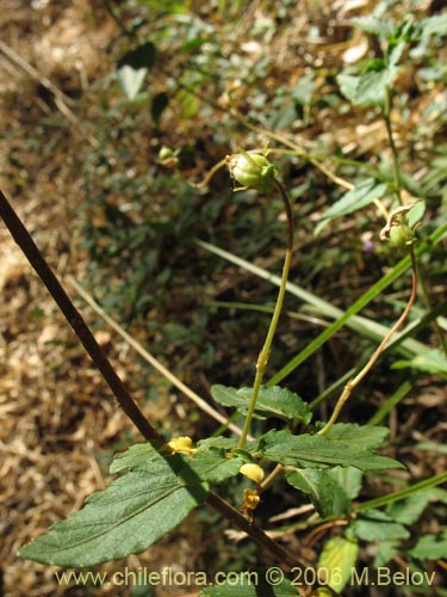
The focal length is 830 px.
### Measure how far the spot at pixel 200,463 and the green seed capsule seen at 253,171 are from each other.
5.1 centimetres.

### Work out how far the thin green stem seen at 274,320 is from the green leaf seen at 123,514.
4.2 centimetres.

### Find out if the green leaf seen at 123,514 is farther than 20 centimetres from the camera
Nope.

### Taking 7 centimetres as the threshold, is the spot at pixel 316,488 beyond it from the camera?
Yep.

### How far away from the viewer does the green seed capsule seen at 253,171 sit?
14.6 centimetres.

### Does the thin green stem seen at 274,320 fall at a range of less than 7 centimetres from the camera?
Nope.

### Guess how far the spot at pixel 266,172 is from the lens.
14.6 centimetres.

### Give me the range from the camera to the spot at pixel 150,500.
13.4 centimetres.

